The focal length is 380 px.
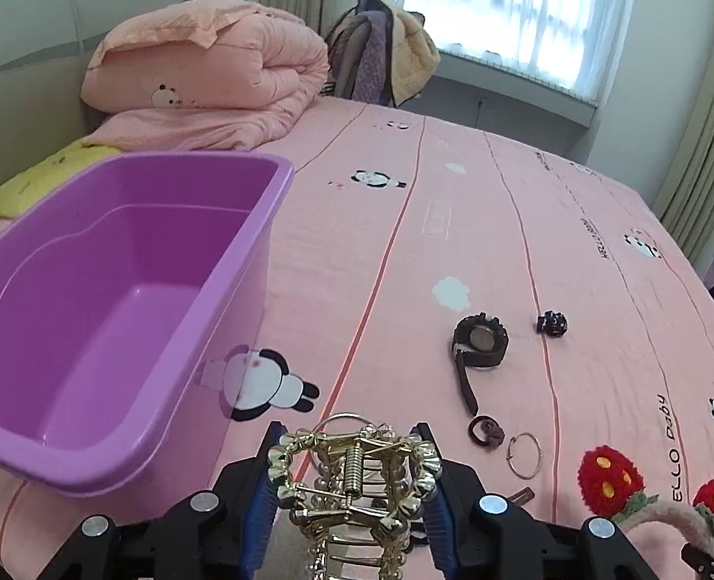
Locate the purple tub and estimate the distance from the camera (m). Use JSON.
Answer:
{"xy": [93, 320], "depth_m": 0.371}

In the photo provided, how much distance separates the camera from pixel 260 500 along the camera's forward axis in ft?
0.261

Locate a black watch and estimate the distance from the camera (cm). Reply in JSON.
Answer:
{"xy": [478, 345], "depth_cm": 44.7}

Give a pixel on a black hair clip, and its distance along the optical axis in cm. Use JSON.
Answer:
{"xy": [551, 323], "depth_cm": 48.2}

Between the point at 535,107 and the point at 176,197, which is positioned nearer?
the point at 176,197

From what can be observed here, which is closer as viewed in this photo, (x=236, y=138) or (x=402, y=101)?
(x=236, y=138)

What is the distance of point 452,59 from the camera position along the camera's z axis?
211.2cm

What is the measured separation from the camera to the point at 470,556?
0.195 feet

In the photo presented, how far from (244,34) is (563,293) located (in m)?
0.919

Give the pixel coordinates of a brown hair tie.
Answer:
[487, 433]

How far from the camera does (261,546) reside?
0.234 ft

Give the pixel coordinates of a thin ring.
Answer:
(524, 455)

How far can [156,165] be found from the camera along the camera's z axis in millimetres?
376

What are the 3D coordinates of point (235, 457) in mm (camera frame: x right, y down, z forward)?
(-110, 149, 300)

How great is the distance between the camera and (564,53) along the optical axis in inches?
81.12

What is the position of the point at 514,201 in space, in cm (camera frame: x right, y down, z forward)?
(39.1, -22.8, 86.3)

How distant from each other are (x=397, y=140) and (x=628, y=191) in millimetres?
1032

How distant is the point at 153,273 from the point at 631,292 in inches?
34.00

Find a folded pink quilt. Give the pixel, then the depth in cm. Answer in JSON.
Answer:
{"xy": [209, 82], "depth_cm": 80.5}

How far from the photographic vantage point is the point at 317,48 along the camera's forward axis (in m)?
1.142

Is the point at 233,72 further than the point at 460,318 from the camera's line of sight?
Yes

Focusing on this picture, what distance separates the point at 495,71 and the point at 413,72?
828mm

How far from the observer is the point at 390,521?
89 mm
